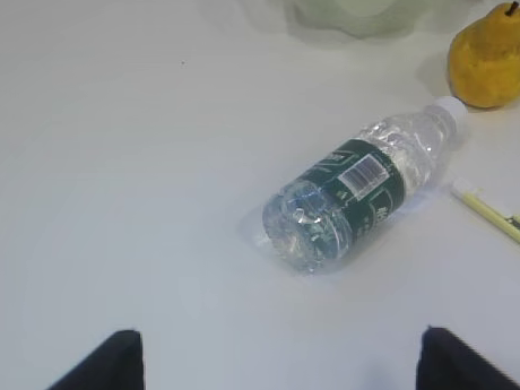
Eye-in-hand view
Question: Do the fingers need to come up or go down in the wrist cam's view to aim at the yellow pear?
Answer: up

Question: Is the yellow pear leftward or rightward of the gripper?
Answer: right

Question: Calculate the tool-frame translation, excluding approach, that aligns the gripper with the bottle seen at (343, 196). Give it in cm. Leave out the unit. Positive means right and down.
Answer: 4.2, 3.7

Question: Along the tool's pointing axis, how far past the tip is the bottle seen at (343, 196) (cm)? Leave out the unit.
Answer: 23.0

